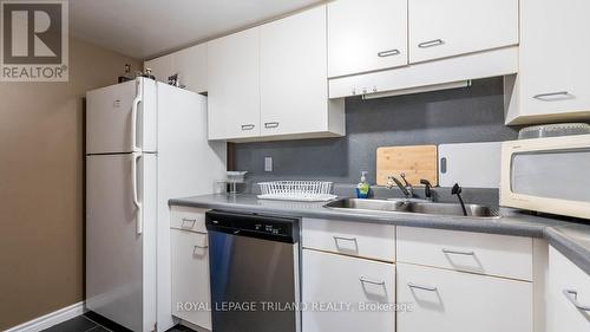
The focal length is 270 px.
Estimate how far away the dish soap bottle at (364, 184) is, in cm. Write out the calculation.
Edges: (364, 171), (364, 198)
Physical size: about 17.5 cm
Size in the image = 198 - 171 = 27 px
Distance from the camera = focal length * physical size / size in the image = 270 * 17.5 / 27 = 175.0 cm
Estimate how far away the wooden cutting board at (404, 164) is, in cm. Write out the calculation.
Edges: (375, 165), (438, 165)
Physical size: about 38.4 cm
Size in the image = 438 - 375 = 63 px
Distance from the camera = focal length * physical size / size in the image = 270 * 38.4 / 63 = 164.6 cm
